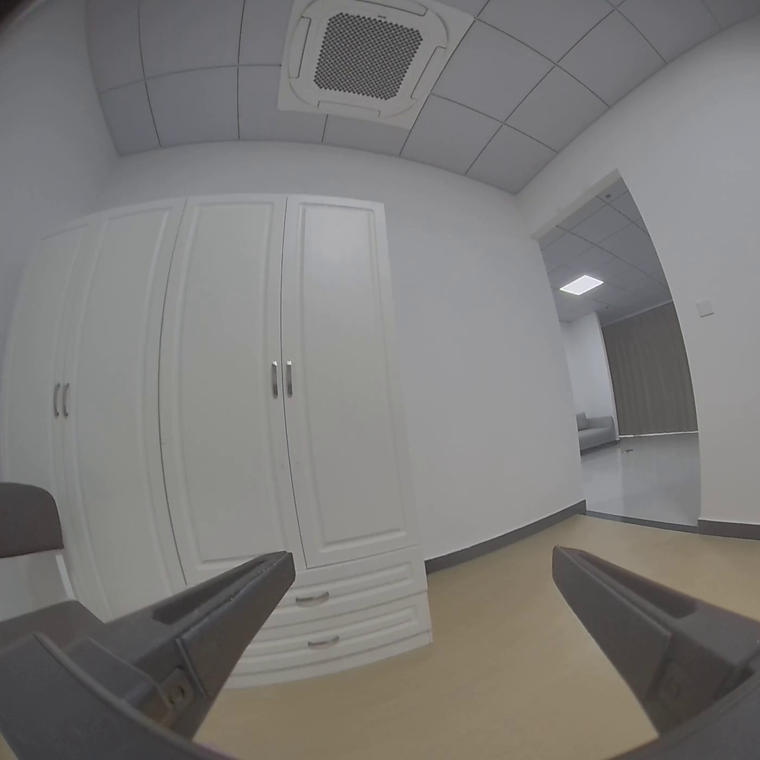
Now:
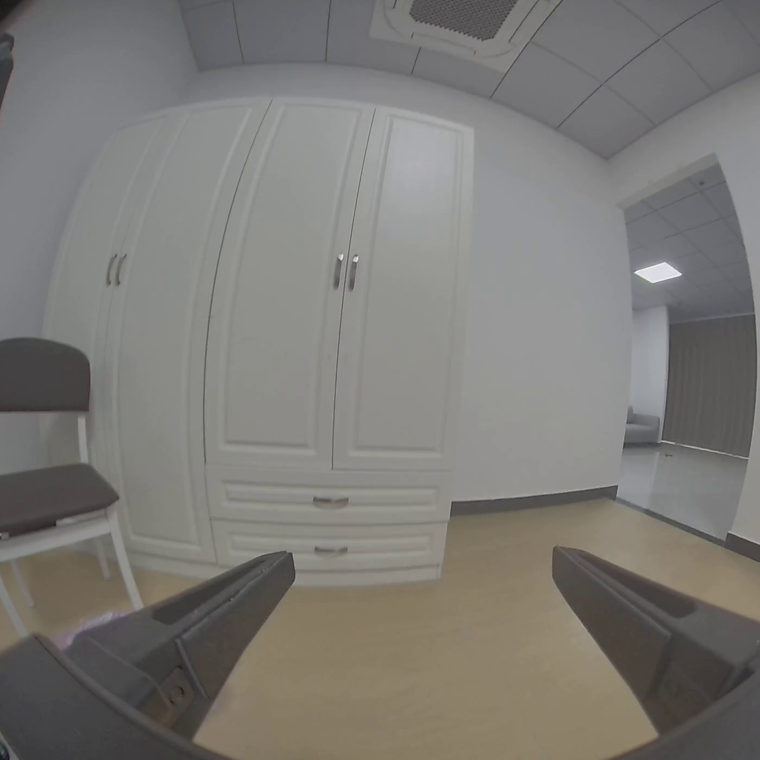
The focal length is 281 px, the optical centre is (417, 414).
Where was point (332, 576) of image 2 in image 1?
[330, 663]
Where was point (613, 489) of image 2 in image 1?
[582, 504]
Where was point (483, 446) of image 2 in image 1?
[447, 499]
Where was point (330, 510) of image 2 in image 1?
[313, 606]
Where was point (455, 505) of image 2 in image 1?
[432, 563]
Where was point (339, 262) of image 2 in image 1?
[274, 368]
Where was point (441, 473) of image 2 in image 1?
[411, 548]
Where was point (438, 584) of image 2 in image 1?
[433, 647]
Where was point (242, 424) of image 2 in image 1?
[211, 542]
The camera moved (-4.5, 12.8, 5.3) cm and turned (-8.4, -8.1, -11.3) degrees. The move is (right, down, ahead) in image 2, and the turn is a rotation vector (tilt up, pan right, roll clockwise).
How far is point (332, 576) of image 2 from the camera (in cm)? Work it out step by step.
Same point in image 1: (330, 663)
Lens distortion: too large to triangulate
Depth ≈ 87.5 cm
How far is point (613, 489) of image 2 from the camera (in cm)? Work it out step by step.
Same point in image 1: (582, 504)
Lens distortion: too large to triangulate
Depth ≈ 192.6 cm
